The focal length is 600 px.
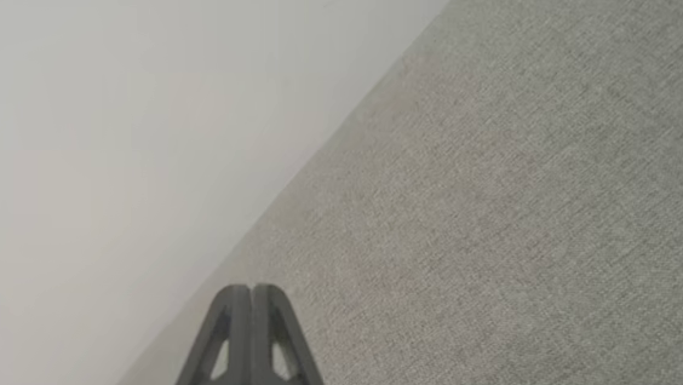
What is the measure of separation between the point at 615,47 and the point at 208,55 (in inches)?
15.39

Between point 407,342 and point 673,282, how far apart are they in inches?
3.82

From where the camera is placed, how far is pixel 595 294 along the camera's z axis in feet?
0.645

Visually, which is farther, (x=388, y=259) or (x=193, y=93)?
(x=193, y=93)

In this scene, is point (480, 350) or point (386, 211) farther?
point (386, 211)

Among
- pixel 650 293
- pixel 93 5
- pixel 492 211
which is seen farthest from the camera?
pixel 93 5

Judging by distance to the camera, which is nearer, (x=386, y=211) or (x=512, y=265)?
(x=512, y=265)

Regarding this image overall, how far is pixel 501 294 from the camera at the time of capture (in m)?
0.223

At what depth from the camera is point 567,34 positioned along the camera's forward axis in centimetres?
27.4

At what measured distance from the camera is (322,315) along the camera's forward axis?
0.295 metres

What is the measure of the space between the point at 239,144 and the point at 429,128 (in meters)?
0.325

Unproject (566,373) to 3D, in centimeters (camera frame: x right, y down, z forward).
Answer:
(6.6, 5.4, 19.0)

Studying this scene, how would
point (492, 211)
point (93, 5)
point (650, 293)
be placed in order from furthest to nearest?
point (93, 5)
point (492, 211)
point (650, 293)

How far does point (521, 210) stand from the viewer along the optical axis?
0.776ft

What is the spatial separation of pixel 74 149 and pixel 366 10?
312mm

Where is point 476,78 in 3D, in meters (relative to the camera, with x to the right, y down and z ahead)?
(0.065, -0.056, 0.308)

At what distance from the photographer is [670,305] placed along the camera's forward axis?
0.179m

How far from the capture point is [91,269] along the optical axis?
1.972ft

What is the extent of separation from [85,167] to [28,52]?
0.121 meters

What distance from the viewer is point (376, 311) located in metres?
0.266

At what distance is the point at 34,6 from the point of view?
1.627 ft

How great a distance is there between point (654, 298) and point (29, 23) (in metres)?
0.518

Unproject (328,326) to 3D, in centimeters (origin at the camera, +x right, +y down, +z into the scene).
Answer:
(-0.7, 6.4, 28.8)
